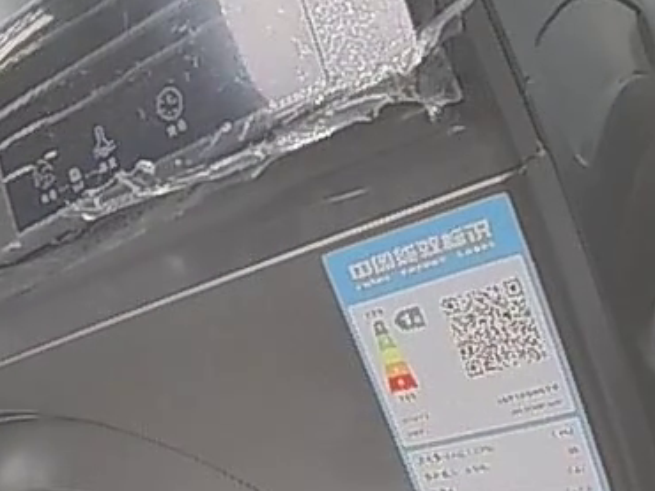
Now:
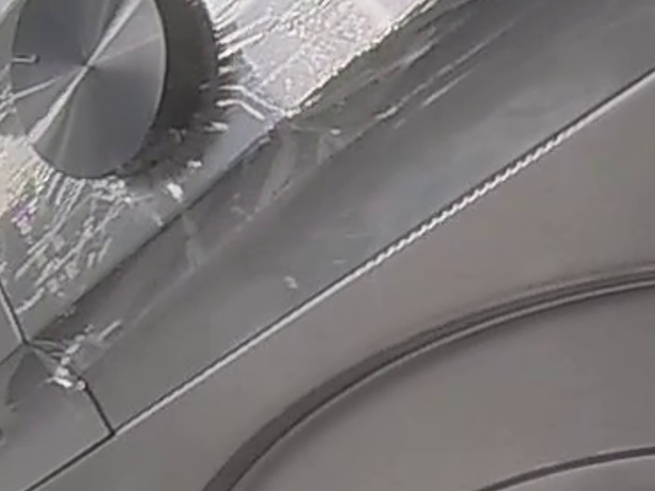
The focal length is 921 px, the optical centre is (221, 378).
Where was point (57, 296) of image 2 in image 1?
out of view
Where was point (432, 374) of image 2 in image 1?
[8, 431]
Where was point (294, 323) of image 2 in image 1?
out of view
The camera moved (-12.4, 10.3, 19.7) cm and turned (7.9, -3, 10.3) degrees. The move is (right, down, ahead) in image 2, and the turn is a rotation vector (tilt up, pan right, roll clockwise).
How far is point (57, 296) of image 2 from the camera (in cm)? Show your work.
Same point in image 1: out of view, so can't triangulate
Estimated depth ≈ 27.1 cm
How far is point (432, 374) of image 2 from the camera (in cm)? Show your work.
Same point in image 1: (8, 431)
Lens distortion: small
Without the rotation = (8, 431) rotated by (-7.9, 3, -10.3) degrees = (79, 592)
Parallax in x = 79 − 432 = -353 px
Pixels from centre = 79 − 221 = -142 px
Depth = (focal length × move right − pixels from centre × move ahead) ÷ parallax = (921 × (-12.4) − (-142) × 19.7) ÷ (-353) = (-11420.4 − (-2797.4)) ÷ (-353) = -8623 ÷ (-353) = 24.4 cm
